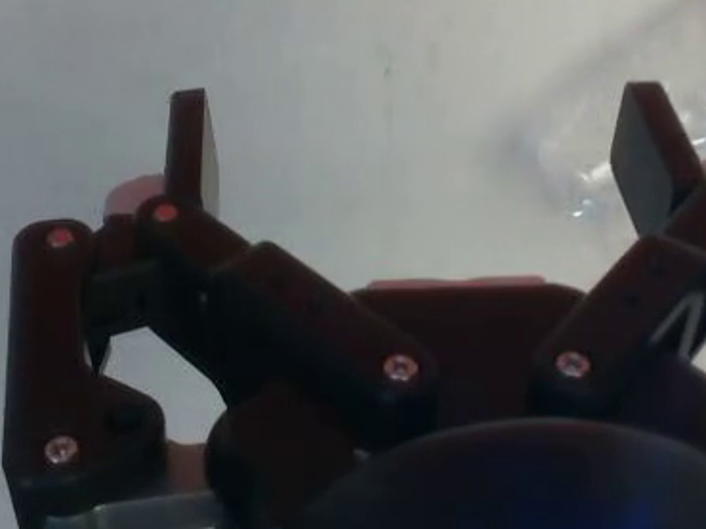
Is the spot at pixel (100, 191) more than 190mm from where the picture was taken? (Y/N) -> Y
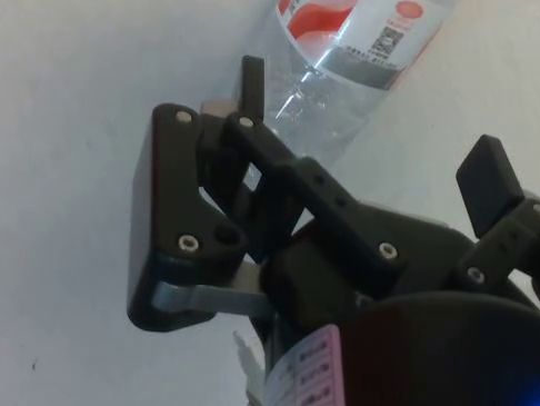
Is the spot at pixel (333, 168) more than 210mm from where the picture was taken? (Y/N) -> Y
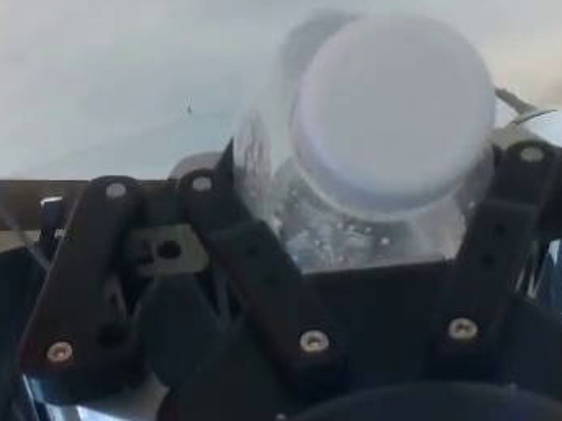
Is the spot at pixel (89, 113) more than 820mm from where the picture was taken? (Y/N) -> N
